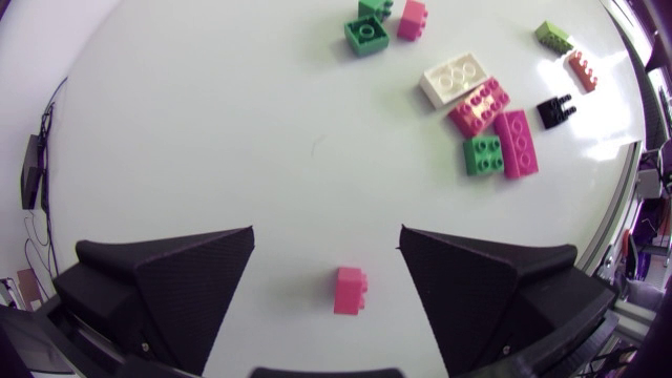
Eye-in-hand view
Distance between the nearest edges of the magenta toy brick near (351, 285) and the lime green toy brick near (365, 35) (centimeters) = 19
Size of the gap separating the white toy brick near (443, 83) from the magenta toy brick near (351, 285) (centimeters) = 15
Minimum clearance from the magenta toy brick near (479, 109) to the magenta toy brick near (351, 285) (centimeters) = 14
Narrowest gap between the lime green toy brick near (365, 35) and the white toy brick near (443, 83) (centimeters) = 4
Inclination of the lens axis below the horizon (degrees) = 87
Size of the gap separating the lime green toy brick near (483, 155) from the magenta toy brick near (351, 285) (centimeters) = 12
